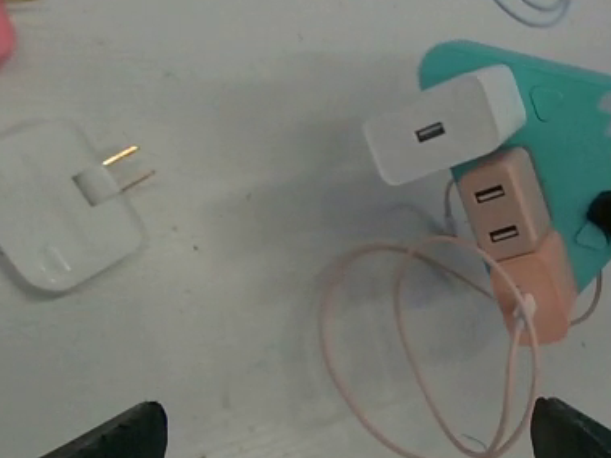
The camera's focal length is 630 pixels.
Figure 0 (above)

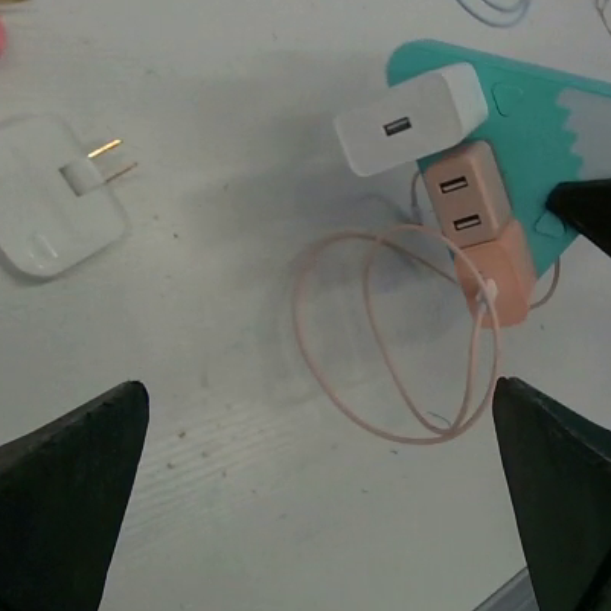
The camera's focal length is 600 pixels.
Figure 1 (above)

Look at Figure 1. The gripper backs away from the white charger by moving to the right.
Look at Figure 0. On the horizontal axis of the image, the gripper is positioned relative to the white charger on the right.
